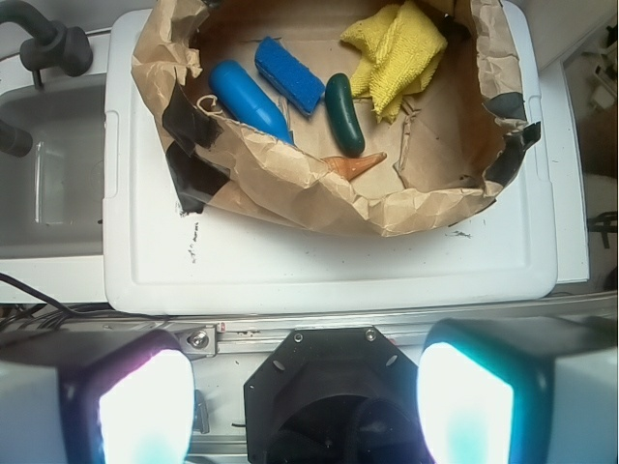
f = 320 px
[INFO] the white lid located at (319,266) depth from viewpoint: 27.0 cm
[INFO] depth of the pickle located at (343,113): 26.5 cm
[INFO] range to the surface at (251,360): 26.9 cm
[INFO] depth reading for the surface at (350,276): 27.0 cm
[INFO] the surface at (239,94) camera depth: 25.9 cm
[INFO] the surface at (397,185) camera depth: 28.0 cm
